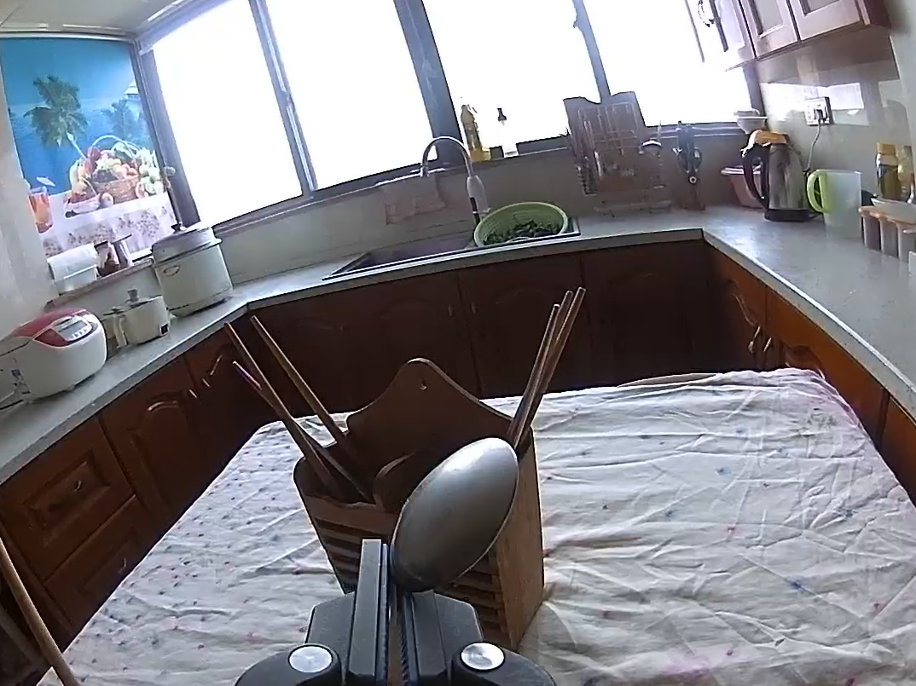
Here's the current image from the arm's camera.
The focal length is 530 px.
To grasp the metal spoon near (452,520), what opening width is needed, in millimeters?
Approximately 21 millimeters.

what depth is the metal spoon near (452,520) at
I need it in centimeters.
Approximately 10.4 centimeters.

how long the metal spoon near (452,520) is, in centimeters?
Approximately 3.7 centimeters.

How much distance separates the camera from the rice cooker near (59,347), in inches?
Approximately 45.9 inches.

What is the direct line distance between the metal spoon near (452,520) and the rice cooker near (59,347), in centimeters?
Approximately 138.2 centimeters.

